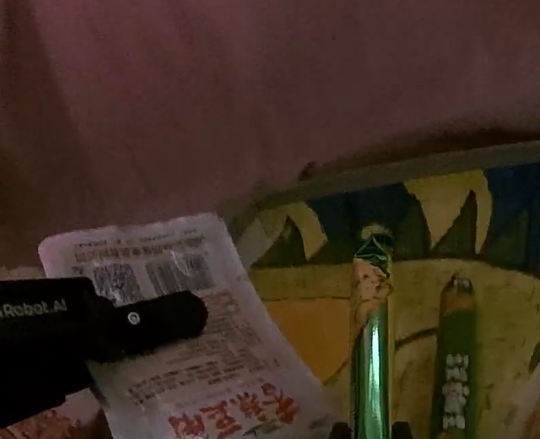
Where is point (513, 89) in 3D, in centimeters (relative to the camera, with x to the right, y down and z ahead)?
(17.9, -10.7, 34.9)

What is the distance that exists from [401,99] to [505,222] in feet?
0.573

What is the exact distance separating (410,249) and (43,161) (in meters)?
0.609

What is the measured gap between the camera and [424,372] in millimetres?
213

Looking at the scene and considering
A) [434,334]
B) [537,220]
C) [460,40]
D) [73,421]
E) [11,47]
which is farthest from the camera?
[11,47]

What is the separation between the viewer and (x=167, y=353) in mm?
186

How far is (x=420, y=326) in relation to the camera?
0.790ft

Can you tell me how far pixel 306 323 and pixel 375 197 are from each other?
11.0 centimetres

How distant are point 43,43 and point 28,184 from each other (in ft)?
0.932

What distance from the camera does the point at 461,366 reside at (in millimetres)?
192

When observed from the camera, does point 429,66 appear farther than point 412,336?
Yes

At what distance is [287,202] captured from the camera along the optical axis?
39.3 cm

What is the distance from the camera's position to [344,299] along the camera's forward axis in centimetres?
29.2

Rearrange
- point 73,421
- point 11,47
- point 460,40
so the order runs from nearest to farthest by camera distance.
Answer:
point 73,421, point 460,40, point 11,47

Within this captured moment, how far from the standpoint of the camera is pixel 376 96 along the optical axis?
431mm

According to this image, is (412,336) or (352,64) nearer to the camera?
(412,336)

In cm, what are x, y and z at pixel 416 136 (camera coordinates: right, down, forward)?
(11.7, -7.1, 40.3)

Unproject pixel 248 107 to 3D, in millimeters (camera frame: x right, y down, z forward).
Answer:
(-25, -118, 528)

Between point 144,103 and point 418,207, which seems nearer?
point 418,207

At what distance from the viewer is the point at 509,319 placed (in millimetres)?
216

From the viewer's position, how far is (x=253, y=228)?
0.387 m

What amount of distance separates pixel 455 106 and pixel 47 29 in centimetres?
46.5

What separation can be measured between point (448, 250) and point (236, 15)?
33.5 centimetres
